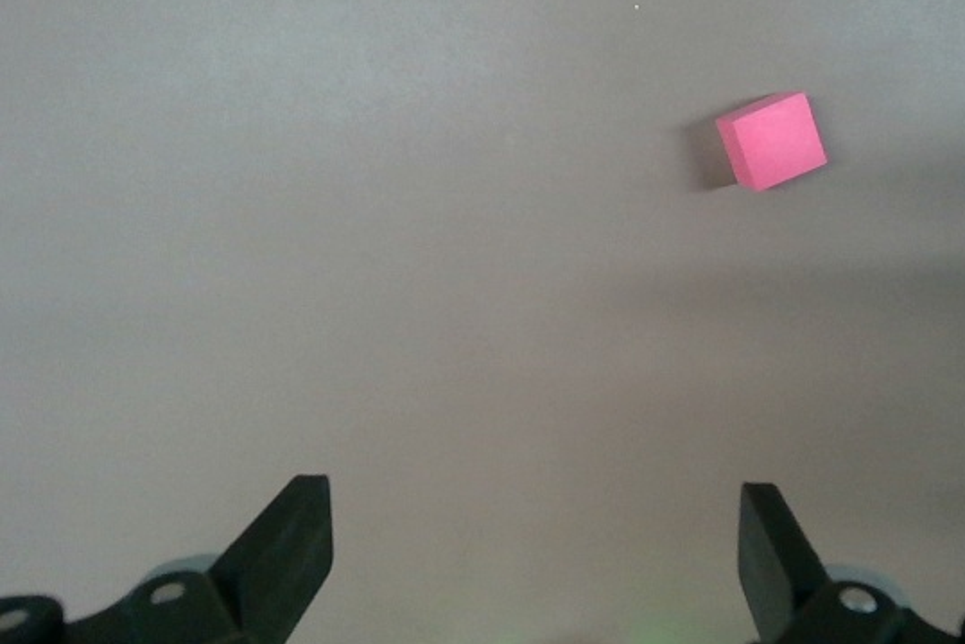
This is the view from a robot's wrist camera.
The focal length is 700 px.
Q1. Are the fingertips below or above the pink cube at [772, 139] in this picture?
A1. below

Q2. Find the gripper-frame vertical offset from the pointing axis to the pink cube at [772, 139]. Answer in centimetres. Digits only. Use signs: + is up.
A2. 12.1

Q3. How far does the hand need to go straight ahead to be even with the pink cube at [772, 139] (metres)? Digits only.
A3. 0.384

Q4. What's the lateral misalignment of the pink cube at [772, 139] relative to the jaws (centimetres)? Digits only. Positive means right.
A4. 15.8

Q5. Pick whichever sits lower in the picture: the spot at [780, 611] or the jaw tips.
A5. the spot at [780, 611]

